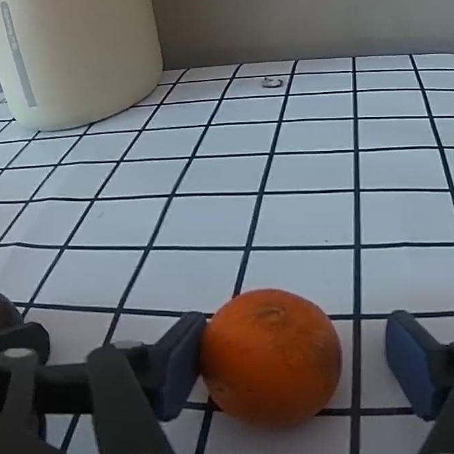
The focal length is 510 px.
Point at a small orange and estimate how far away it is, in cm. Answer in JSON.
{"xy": [270, 348], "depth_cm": 11.8}
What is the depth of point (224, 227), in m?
0.233
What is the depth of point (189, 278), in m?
0.206
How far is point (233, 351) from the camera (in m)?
0.120
